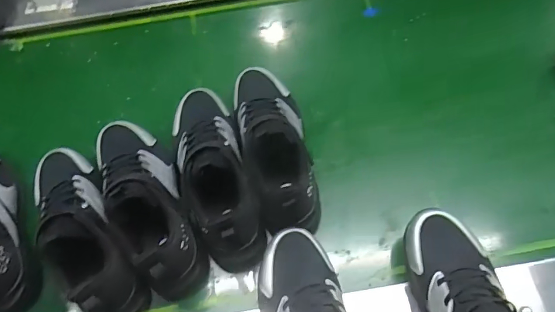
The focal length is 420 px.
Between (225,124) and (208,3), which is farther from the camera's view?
(208,3)

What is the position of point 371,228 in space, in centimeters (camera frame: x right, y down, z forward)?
(13.1, 10.1, 58.0)

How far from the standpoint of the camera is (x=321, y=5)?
796mm

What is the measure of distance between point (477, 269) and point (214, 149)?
0.332m

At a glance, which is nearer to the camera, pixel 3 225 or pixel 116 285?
pixel 116 285

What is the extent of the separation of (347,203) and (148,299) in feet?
0.982

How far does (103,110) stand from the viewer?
2.295 feet

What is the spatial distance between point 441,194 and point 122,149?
47.6cm

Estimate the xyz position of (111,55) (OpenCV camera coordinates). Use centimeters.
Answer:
(-29.8, -18.0, 75.2)

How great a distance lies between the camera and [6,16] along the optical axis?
2.580 feet

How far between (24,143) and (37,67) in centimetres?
16.7

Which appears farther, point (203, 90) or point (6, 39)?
point (6, 39)

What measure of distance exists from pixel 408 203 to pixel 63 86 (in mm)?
609

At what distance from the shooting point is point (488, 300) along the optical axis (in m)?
0.427

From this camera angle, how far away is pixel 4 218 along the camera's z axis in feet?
1.877

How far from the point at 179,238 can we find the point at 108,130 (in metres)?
0.223

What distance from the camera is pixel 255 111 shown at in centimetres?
59.1

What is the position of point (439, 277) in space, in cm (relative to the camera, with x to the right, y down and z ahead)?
(17.8, 13.3, 45.9)

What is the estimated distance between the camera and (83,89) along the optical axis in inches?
28.66

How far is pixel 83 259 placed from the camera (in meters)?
0.609

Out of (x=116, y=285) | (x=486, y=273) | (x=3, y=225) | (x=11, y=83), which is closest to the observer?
(x=486, y=273)

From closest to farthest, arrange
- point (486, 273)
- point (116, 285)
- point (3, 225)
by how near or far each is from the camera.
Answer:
point (486, 273)
point (116, 285)
point (3, 225)

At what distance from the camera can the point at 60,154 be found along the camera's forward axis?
609 millimetres
